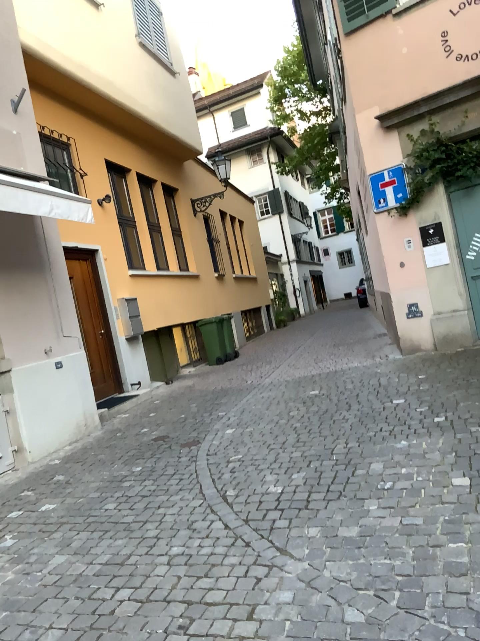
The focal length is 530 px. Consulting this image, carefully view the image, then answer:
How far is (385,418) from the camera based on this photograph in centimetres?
465

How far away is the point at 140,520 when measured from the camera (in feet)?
11.4

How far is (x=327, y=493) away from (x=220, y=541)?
767 millimetres

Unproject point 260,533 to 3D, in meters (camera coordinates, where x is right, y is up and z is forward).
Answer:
(0.12, -1.24, 3.01)

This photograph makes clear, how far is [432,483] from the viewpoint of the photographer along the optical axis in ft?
10.4

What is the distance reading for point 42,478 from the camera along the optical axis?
4.73 meters

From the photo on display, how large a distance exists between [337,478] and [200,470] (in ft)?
4.01

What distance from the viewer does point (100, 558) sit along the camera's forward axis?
9.90 ft

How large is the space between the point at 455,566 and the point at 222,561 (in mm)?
1133

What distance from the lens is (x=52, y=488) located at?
441cm

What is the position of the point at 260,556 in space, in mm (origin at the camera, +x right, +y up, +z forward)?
(110, -1252, 2756)

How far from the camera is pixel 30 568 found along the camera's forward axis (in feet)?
9.92

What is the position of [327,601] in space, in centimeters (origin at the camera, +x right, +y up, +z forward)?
(38, -122, 227)

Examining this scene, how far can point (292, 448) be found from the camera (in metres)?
4.38

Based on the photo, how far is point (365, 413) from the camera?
4926 mm
